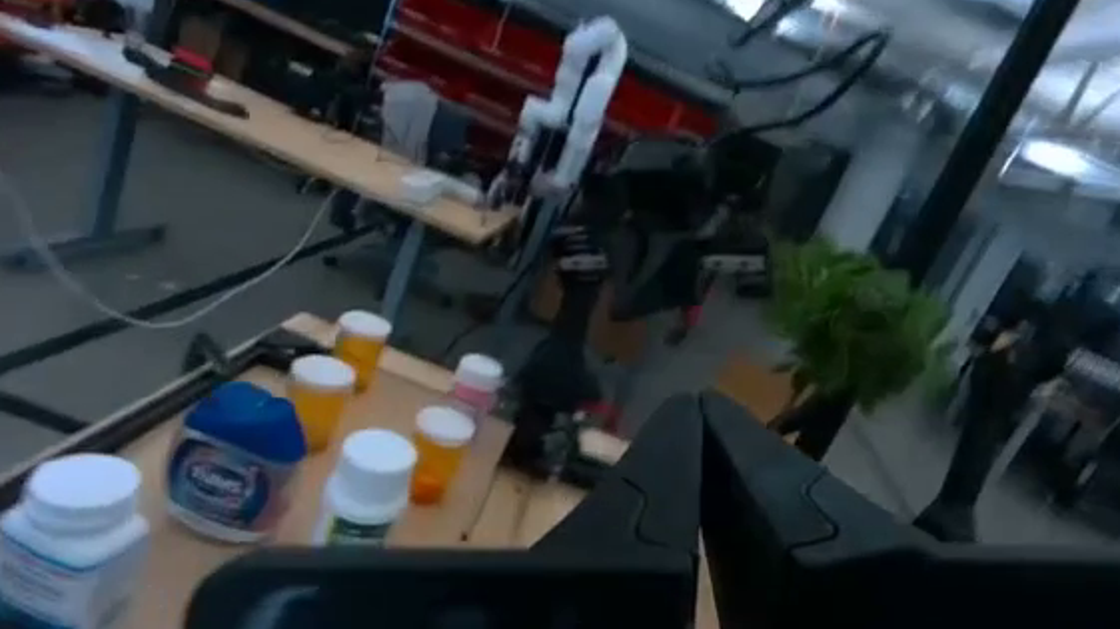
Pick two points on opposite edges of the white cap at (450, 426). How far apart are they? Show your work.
Physical size ≈ 4.3 cm
Edges: (418, 426), (474, 426)
Size in pixels = 474 − 418 = 56 px
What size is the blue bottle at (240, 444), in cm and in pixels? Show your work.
Physical size ≈ 9.4 cm
Edges: (210, 536), (259, 389)
Size in pixels = √((259 − 210)² + (536 − 389)²) = 155 px
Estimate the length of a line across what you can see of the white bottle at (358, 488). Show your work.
Physical size ≈ 4.5 cm
Edges: (329, 481), (406, 500)
Size in pixels = √((406 − 329)² + (500 − 481)²) = 79 px
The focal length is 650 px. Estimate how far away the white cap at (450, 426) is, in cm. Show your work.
Depth = focal length × physical size ÷ size in pixels = 650 × 4.3 ÷ 56 = 49.9 cm
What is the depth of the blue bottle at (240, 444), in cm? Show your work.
Depth = focal length × physical size ÷ size in pixels = 650 × 9.4 ÷ 155 = 39.4 cm
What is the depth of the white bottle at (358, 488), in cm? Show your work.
Depth = focal length × physical size ÷ size in pixels = 650 × 4.5 ÷ 79 = 37.0 cm
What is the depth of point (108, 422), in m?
0.609
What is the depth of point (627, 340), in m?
2.929
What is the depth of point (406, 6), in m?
4.009
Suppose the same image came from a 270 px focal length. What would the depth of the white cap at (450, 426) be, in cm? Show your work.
Depth = focal length × physical size ÷ size in pixels = 270 × 4.3 ÷ 56 = 20.7 cm
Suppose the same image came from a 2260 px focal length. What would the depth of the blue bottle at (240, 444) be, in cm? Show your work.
Depth = focal length × physical size ÷ size in pixels = 2260 × 9.4 ÷ 155 = 137.1 cm
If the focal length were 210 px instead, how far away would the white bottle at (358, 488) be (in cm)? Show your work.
Depth = focal length × physical size ÷ size in pixels = 210 × 4.5 ÷ 79 = 12.0 cm
